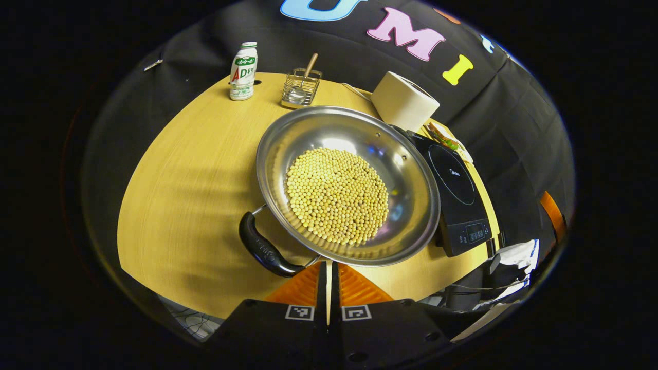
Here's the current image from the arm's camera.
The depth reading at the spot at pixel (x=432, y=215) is 8 inches.
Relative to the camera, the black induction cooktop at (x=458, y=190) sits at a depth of 12 inches.
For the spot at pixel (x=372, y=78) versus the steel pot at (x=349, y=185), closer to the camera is the steel pot at (x=349, y=185).
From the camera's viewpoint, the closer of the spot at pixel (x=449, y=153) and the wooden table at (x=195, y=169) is the wooden table at (x=195, y=169).
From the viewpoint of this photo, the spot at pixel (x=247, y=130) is 11 inches away.
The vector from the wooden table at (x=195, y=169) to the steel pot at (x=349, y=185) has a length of 10 inches.
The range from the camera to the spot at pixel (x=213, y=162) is 9 inches.
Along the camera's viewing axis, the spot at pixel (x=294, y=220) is 8 inches out.
